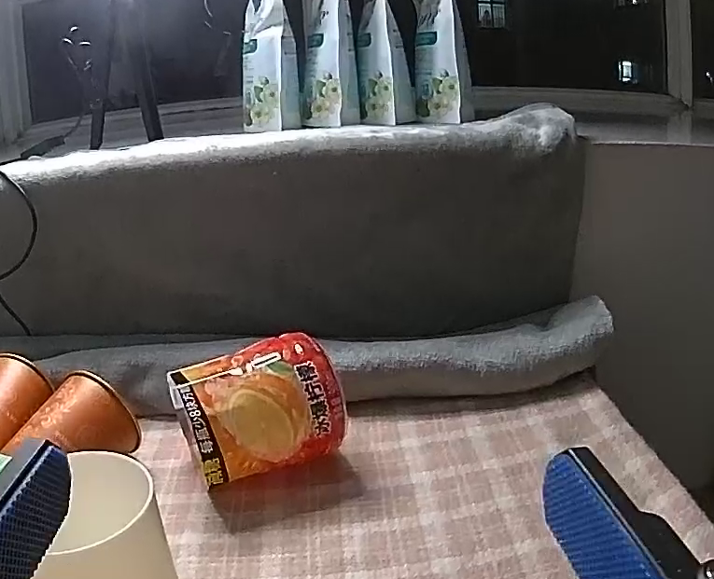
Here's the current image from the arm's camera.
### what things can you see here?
cups, a fruit-print container, pouches, blanket, checked cloth

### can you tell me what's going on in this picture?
a gripper is open over a checked cloth with some cups and a tipped-over fruit-print container on it, and there are pouches lined up on a window ledge behind.

### Depth reading at the orange-print cup at pixel (267, 415) (meters)? No need to be exact.
0.33 m

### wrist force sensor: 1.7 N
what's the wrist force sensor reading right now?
the wrist force sensor reads 1.7 N.

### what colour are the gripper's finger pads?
blue

### Distance from the orange-print cup at pixel (267, 415) to the grey blanket at pixel (206, 247) (meters)? No need to be exact.
0.17 m

